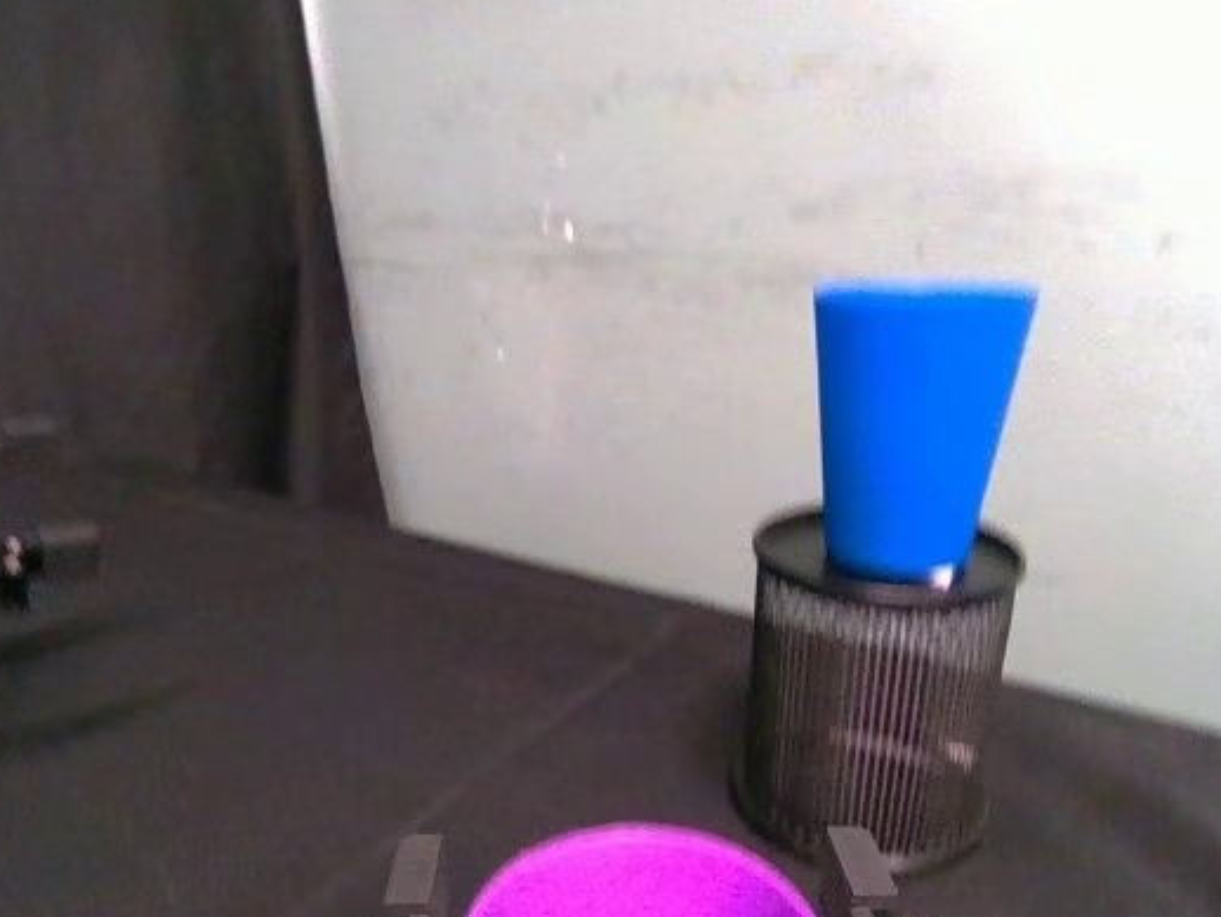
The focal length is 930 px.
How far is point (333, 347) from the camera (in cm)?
97.4
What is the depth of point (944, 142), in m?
0.609
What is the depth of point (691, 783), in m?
0.347
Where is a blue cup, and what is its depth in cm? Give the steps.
Location: (915, 357)
Edges: (823, 433), (1000, 433)
Span in pixels = 1000 - 823 = 177 px
True span ≈ 5.0 cm
Distance = focal length × true span / span in pixels = 930 × 5.0 / 177 = 26.3 cm
